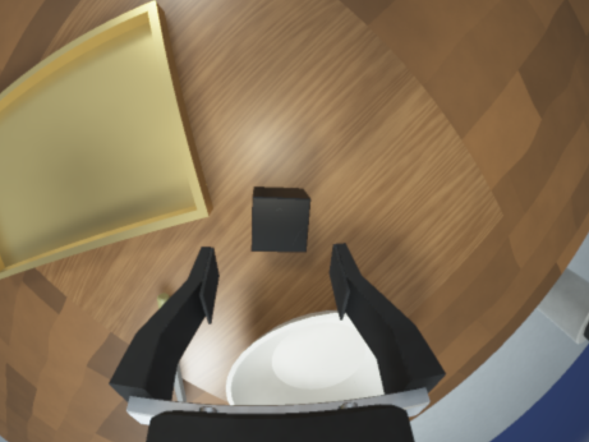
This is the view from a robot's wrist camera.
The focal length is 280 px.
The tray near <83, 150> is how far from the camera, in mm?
134 millimeters or so.
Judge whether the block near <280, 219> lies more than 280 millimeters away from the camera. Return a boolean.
false
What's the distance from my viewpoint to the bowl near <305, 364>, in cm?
The camera is 19.7 centimeters from the bowl near <305, 364>.
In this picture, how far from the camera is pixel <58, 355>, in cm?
The depth is 18.1 centimeters.
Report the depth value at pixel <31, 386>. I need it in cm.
It's 19.2 centimeters away.
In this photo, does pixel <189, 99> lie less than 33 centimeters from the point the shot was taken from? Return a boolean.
true
